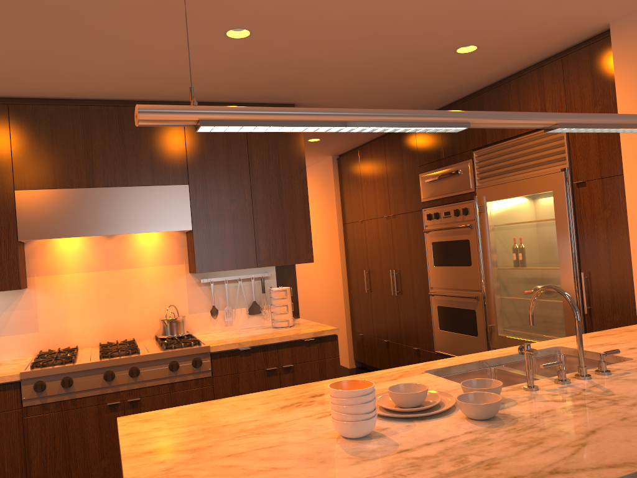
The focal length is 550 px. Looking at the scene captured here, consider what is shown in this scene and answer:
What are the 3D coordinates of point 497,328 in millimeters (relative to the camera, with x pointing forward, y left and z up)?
(4160, -1353, -673)

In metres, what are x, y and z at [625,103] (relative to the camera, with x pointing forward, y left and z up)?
(3.02, -1.68, 0.74)

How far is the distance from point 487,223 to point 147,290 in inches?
101

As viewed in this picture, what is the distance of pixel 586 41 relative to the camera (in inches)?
131

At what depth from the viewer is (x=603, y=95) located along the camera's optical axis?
10.5ft

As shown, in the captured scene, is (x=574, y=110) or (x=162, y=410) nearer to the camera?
(x=162, y=410)

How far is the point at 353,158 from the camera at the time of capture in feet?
20.7

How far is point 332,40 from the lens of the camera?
2.99 metres

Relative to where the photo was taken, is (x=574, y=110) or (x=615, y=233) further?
(x=574, y=110)

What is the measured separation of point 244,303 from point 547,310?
2187mm

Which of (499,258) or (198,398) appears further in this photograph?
(499,258)

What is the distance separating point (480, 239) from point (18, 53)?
3242 mm

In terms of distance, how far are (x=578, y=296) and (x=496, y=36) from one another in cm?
166

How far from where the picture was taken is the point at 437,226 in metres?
4.82

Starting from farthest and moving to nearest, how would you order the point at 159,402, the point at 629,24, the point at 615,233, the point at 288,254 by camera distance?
the point at 288,254
the point at 159,402
the point at 615,233
the point at 629,24

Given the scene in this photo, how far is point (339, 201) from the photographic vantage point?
6.73 metres

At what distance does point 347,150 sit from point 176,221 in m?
3.07

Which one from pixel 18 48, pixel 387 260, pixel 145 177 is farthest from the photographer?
pixel 387 260

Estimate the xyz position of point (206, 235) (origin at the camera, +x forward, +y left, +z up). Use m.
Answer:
(3.88, 0.79, 0.02)

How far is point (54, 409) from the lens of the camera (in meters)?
3.17

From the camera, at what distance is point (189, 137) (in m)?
3.87

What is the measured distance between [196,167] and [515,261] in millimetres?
2369

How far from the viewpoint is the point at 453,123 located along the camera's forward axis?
5.86ft
